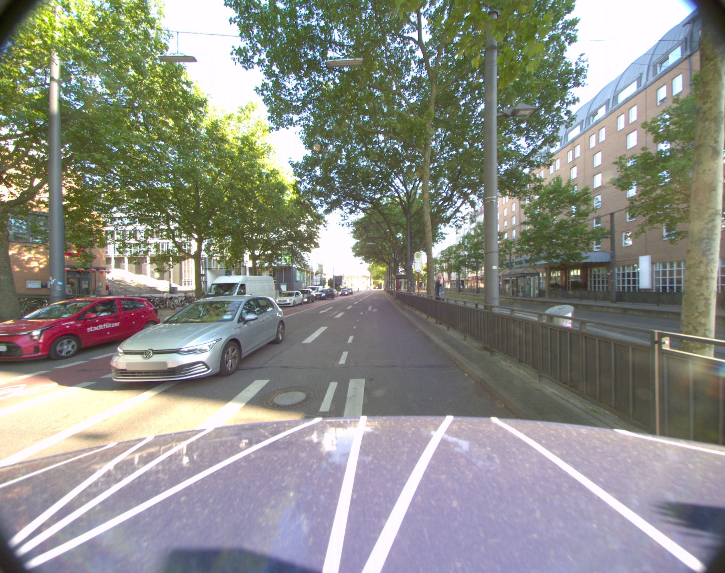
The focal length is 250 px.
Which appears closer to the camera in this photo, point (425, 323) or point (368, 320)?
point (425, 323)

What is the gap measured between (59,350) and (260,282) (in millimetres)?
10975

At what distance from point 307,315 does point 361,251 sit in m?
28.5

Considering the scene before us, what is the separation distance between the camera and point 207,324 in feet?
19.7

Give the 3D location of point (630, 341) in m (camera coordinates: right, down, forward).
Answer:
(8.00, 1.56, 7.64)

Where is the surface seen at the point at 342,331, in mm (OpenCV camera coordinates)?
(-809, 1614, 9787)

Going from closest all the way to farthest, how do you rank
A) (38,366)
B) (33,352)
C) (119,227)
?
(33,352), (38,366), (119,227)

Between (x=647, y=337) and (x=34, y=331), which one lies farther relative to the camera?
(x=647, y=337)

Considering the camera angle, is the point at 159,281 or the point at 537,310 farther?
the point at 159,281

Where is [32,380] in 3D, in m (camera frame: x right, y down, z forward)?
(-6.78, 1.85, 5.20)

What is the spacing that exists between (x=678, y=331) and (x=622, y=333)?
7.32 ft

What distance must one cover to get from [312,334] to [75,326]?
624cm

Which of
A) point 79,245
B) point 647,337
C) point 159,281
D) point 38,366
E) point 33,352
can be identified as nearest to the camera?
point 33,352

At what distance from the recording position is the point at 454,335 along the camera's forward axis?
693 centimetres

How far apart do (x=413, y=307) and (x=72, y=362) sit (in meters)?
12.7

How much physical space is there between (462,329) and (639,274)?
1381 inches

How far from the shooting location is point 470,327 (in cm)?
582

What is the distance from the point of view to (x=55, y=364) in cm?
607

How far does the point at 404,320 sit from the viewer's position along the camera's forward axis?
12121mm

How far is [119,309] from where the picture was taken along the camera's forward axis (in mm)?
7810

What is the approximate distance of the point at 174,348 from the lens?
4.13 meters

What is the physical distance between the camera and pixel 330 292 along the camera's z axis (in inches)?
1436

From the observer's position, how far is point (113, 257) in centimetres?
5009
